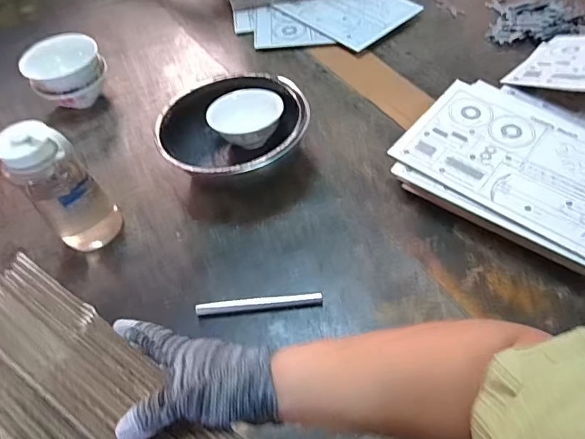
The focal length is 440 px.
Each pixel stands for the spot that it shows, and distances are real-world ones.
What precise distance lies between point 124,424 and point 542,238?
54.0 cm

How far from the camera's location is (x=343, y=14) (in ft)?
3.301

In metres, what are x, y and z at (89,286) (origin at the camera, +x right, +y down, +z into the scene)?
(-0.297, 0.099, 0.669)

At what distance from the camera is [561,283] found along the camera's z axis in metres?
0.596

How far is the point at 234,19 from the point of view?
1.045m

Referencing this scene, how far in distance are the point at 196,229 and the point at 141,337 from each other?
357 millimetres

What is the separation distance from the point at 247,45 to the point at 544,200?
70.0cm

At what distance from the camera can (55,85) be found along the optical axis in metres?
0.850

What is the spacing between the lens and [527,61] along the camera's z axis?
87.2cm

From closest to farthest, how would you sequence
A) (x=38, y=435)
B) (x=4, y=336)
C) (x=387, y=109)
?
(x=38, y=435) → (x=4, y=336) → (x=387, y=109)

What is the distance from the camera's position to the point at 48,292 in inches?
16.23

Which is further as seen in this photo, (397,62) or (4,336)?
(397,62)

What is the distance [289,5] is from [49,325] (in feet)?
3.034

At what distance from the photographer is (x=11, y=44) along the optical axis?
44.05 inches

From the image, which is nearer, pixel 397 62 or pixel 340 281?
pixel 340 281

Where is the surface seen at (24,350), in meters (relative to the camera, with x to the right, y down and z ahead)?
(-0.220, 0.108, 0.378)

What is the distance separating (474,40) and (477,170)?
48.1 centimetres

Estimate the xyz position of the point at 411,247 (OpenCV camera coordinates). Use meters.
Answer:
(0.182, 0.043, 0.653)

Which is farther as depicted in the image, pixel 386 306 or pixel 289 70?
pixel 289 70

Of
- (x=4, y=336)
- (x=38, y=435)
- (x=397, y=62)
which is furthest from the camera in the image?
(x=397, y=62)

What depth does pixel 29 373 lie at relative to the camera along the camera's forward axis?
364 millimetres

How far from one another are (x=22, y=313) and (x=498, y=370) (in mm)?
394

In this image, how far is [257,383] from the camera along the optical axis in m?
0.317
